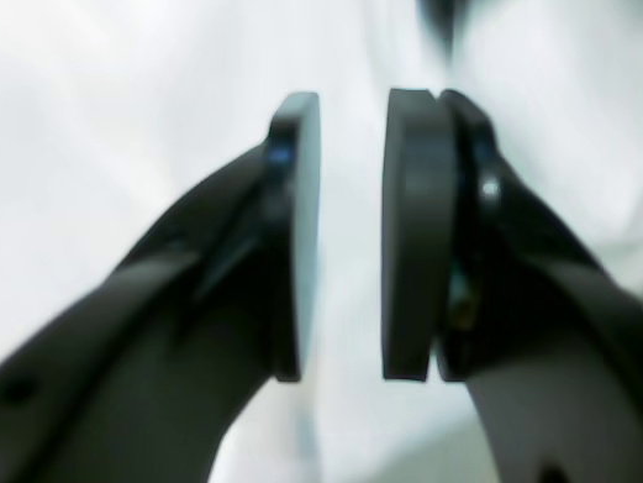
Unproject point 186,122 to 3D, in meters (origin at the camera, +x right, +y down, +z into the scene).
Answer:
(-0.035, -0.031, 0.177)

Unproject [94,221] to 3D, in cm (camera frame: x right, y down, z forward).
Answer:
(-5.5, -0.5, 17.1)

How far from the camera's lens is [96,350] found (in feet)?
0.22

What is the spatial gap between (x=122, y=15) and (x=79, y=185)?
0.144 feet

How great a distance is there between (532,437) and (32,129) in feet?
0.45

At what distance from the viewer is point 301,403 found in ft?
0.62

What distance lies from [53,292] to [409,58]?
11.6 centimetres

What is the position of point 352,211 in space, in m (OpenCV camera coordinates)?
(0.009, -0.009, 0.194)

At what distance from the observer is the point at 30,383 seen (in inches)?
2.58

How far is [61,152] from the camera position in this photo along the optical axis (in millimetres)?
168

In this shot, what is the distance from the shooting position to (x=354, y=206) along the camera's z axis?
0.19 m

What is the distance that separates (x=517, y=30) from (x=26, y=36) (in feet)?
0.47

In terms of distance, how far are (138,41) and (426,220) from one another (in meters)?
0.11

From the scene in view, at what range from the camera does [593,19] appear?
0.22 metres

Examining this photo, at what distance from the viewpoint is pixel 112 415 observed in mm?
65

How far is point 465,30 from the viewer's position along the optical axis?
0.666ft

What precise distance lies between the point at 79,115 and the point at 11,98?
0.01 metres

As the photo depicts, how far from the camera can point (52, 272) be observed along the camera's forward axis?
16.9cm
